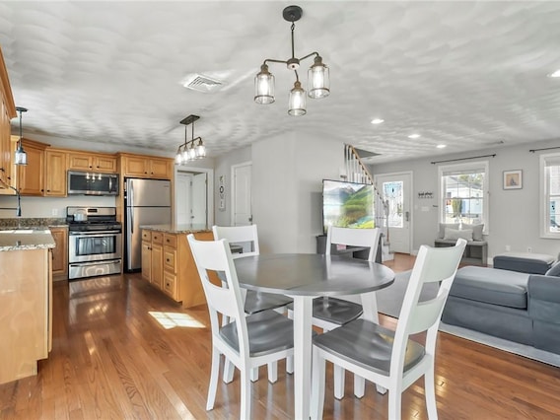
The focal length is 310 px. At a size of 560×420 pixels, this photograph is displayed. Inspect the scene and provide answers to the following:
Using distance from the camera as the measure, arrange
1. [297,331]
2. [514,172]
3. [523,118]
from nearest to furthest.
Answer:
[297,331] → [523,118] → [514,172]

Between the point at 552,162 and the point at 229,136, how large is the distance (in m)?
5.65

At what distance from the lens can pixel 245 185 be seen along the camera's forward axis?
5.85 metres

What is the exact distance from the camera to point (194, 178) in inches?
274

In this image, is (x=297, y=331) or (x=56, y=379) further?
(x=56, y=379)

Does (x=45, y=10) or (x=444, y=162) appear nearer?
(x=45, y=10)

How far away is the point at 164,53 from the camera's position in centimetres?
232

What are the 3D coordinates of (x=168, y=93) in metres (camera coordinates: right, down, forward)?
(-1.14, -1.19, 3.09)

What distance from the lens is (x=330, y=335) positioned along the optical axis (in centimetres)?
156

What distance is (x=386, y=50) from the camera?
91.4 inches

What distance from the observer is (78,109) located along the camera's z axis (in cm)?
356

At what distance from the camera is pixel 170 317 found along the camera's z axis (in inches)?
122

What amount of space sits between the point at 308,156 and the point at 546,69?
2.84m

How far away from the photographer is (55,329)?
2.78 m

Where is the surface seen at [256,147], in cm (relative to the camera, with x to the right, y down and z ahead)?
(-41, -109, 533)

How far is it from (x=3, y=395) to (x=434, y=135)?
5.74 meters

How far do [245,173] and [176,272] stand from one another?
287 centimetres

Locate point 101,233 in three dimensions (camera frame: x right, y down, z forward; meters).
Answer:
(-2.89, 0.37, 4.90)

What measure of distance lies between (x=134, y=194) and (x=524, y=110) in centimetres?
577

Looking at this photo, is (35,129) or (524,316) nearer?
(524,316)

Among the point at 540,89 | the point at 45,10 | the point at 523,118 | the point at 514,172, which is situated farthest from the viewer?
the point at 514,172

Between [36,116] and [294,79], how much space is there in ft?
11.0

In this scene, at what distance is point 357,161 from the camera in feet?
18.9
